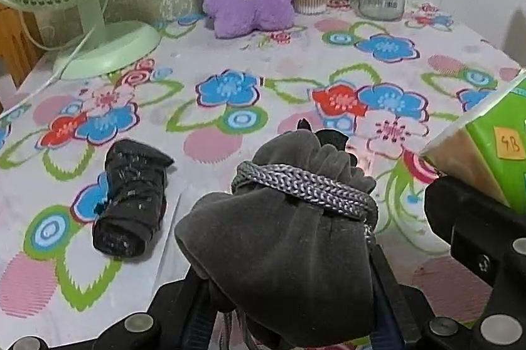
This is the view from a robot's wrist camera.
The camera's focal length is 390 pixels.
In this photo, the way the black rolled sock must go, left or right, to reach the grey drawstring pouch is right.
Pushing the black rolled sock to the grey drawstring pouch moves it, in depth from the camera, closer
